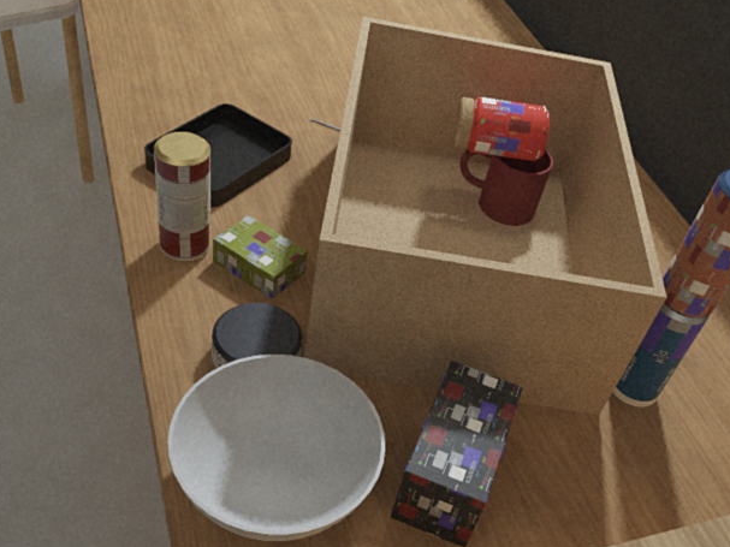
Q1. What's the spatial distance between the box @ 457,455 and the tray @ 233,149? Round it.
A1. 21 inches.

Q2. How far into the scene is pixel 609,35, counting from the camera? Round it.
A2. 48 inches.

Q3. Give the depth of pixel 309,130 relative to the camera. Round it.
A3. 43 inches.

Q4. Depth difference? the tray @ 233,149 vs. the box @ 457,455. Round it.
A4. 15 inches.

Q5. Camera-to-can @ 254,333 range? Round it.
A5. 31 inches.

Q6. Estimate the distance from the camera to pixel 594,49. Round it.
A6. 50 inches.

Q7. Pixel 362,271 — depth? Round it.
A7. 28 inches.

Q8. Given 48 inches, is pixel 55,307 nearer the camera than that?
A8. No.

